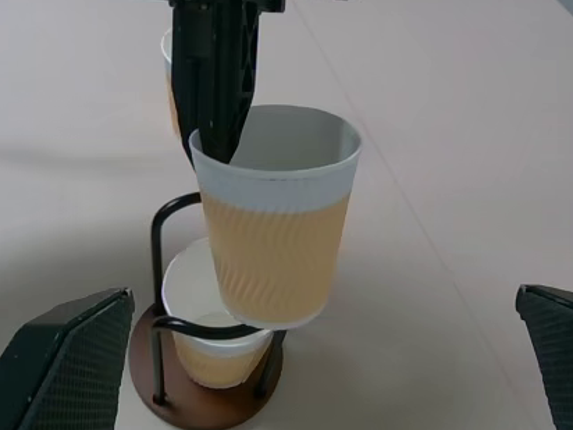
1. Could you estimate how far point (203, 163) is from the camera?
21.6 centimeters
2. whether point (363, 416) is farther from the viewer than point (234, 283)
yep
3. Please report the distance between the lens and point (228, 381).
33.0 centimeters
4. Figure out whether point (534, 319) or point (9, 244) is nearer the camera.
point (534, 319)
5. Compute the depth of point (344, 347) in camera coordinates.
38.4 centimeters
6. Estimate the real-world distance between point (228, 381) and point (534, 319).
25.8 centimeters
